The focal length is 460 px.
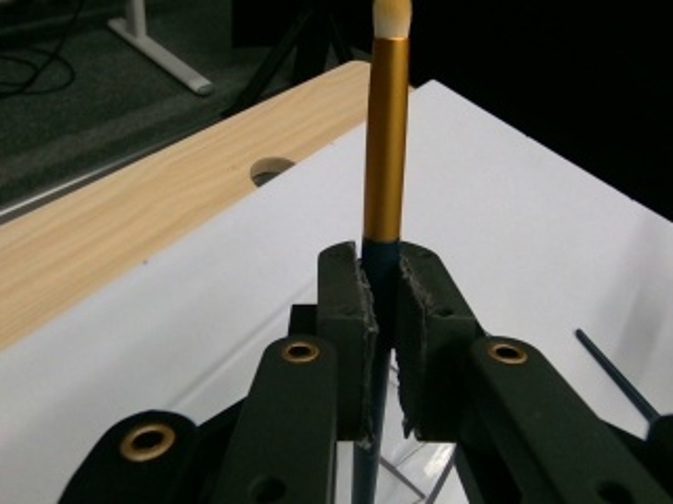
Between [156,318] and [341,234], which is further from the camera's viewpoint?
[341,234]

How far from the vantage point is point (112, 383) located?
9.52 inches

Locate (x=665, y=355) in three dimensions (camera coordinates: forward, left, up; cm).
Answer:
(34.5, -25.0, -7.9)

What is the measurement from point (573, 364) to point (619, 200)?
0.23 m

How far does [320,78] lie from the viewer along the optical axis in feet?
1.71

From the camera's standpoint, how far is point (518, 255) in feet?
1.24

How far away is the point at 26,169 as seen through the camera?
1172 millimetres

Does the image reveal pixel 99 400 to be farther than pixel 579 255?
No

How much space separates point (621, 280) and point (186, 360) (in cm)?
35.5

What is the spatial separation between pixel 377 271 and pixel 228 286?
0.22 m

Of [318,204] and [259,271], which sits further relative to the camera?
[318,204]

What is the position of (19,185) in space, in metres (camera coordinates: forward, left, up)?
(1.138, 0.797, 0.167)

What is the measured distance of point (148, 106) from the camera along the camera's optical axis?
143.7 cm

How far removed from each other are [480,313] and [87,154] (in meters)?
1.26

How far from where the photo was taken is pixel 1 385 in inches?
9.03

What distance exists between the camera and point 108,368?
0.25 metres

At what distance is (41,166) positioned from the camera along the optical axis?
1188 mm
